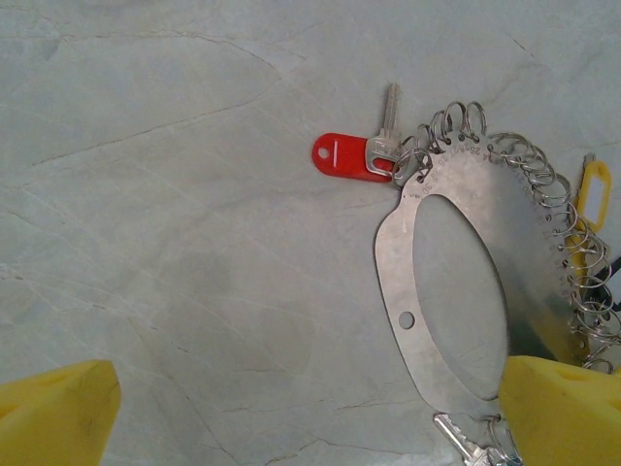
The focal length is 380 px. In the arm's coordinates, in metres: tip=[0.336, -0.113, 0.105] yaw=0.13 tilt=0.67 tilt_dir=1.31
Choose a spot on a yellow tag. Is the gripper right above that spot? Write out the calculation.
Yellow tag: at (592, 190)
Going straight down, the gripper lands at: (252, 339)
Gap right in the picture ≈ 0.215 m
Gap up in the picture ≈ 0.083 m
Picture right, in the arm's axes = (cos(yaw), sin(yaw)) = (cos(0.13), sin(0.13)) = (0.992, 0.130)
Picture up, in the arm's axes = (-sin(yaw), cos(yaw)) = (-0.130, 0.992)
Move = gap right * picture right + gap up * picture up = 0.215 * (0.992, 0.130) + 0.083 * (-0.130, 0.992) = (0.202, 0.110) m
Target = tip + move = (0.336, -0.113) + (0.202, 0.110) = (0.538, -0.003) m
Length of the move = sqrt(0.202^2 + 0.110^2) = 0.230 m
Lined up (within 0.02 m)? 0.230 >= 0.02, so no
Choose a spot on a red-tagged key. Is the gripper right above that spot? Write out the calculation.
Red-tagged key: at (342, 154)
Going straight down, the gripper lands at: (252, 339)
Gap right in the picture ≈ 0.044 m
Gap up in the picture ≈ 0.091 m
Picture right, in the arm's axes = (cos(yaw), sin(yaw)) = (cos(0.13), sin(0.13)) = (0.992, 0.130)
Picture up, in the arm's axes = (-sin(yaw), cos(yaw)) = (-0.130, 0.992)
Move = gap right * picture right + gap up * picture up = 0.044 * (0.992, 0.130) + 0.091 * (-0.130, 0.992) = (0.032, 0.096) m
Target = tip + move = (0.336, -0.113) + (0.032, 0.096) = (0.368, -0.017) m
Length of the move = sqrt(0.032^2 + 0.096^2) = 0.101 m
Lined up (within 0.02 m)? 0.101 >= 0.02, so no
